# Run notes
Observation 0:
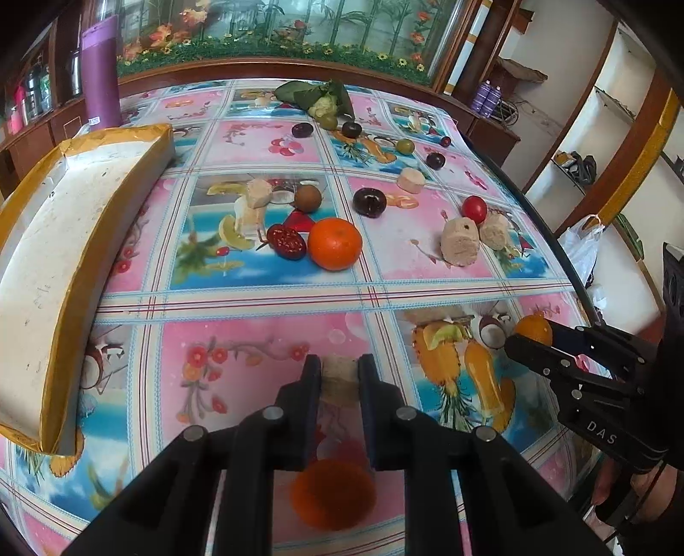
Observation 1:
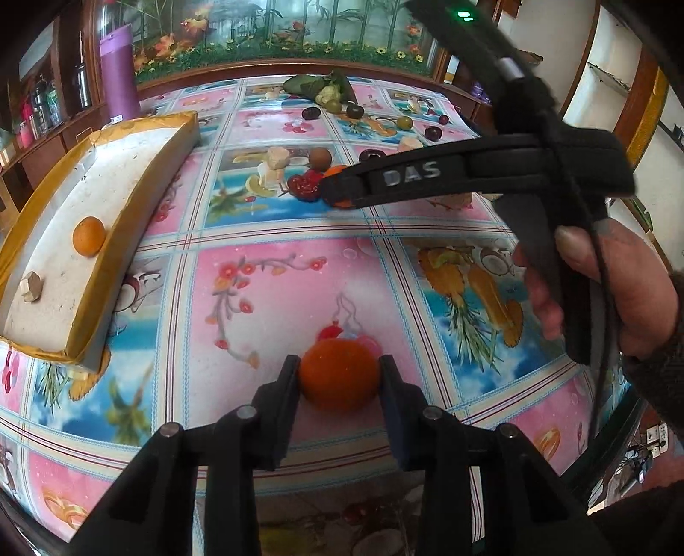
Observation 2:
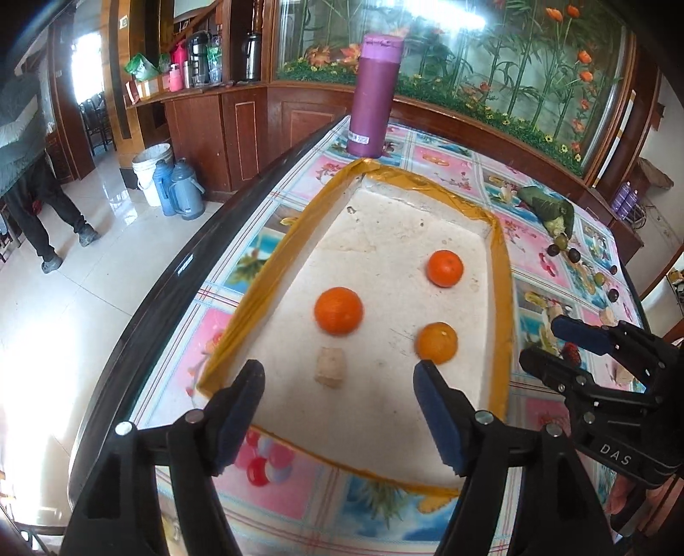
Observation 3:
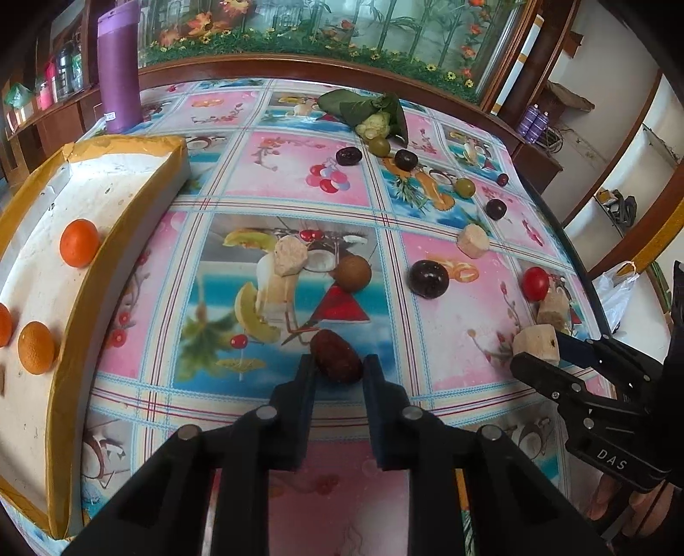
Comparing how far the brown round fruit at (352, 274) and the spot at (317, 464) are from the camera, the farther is the brown round fruit at (352, 274).
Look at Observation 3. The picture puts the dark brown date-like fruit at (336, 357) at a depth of 0.121 m.
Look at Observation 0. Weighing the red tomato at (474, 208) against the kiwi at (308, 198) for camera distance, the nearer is the kiwi.
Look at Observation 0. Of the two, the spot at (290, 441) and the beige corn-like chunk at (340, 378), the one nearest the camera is the spot at (290, 441).
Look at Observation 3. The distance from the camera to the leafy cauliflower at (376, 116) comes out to 0.266 m.
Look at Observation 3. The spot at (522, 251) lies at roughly 0.250 m from the camera.
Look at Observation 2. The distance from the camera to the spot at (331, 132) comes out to 0.421 m.
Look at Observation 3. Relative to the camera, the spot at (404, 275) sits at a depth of 0.183 m.
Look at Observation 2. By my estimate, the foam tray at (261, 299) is 0.177 m from the camera.
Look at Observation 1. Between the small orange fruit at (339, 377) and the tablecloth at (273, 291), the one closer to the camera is the small orange fruit.
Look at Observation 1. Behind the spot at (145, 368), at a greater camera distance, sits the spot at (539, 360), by 0.034 m.
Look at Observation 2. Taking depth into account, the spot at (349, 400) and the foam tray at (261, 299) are 0.093 m apart.
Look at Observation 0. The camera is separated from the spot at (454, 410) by 0.141 m.
